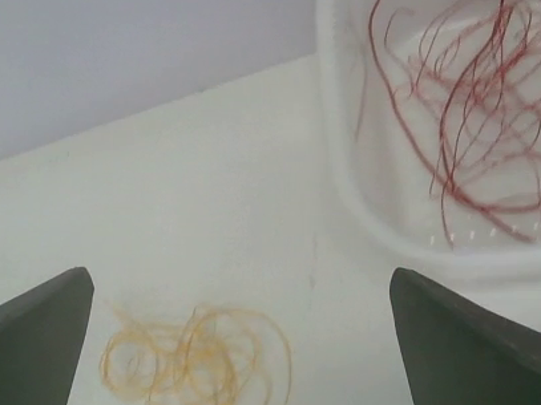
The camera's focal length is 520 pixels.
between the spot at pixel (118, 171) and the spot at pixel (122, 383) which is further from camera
spot at pixel (118, 171)
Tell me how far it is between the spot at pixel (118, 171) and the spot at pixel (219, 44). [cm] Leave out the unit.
21.8
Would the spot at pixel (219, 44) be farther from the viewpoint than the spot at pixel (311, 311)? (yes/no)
Yes.
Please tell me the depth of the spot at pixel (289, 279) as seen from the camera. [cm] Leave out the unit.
55.1
